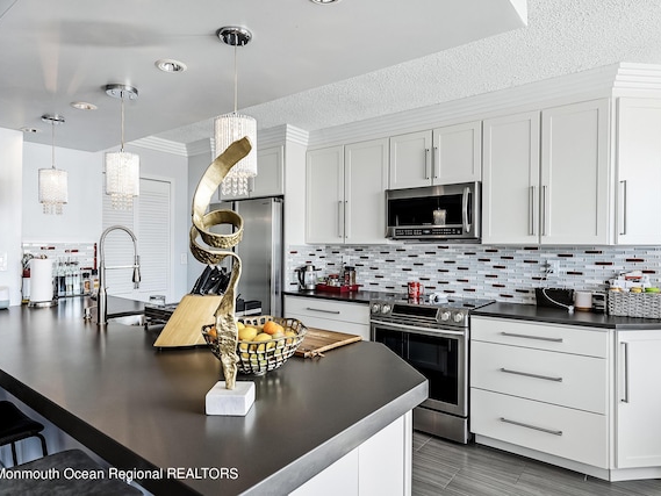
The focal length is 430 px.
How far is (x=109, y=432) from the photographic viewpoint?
3.03 ft

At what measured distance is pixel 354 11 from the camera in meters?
1.50

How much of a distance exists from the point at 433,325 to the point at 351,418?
2.21m

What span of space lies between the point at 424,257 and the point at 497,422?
58.8 inches

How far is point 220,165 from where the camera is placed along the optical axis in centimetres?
119

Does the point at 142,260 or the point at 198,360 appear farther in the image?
the point at 142,260

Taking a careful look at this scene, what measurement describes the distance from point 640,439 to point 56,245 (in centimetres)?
437

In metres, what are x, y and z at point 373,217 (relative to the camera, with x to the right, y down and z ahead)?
(0.38, -0.27, 3.83)

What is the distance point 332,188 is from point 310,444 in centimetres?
333

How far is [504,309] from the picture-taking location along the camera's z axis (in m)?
3.07

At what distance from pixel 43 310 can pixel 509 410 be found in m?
3.06

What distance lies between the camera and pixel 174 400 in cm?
112

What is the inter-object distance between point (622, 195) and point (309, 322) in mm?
2529

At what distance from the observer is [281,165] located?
4.08 metres

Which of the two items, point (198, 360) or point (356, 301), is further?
point (356, 301)

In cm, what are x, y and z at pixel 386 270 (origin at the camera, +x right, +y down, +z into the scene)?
(53, 21, 412)

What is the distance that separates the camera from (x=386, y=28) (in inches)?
64.1

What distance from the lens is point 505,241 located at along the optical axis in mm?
3149

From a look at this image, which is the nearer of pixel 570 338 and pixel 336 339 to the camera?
pixel 336 339

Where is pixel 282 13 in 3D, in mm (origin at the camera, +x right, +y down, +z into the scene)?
(-167, -817, 1500)

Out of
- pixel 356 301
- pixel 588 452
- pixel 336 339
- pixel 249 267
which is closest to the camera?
pixel 336 339

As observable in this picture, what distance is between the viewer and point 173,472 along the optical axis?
0.76m

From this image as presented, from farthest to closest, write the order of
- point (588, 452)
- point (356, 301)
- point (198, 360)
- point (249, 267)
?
point (249, 267)
point (356, 301)
point (588, 452)
point (198, 360)
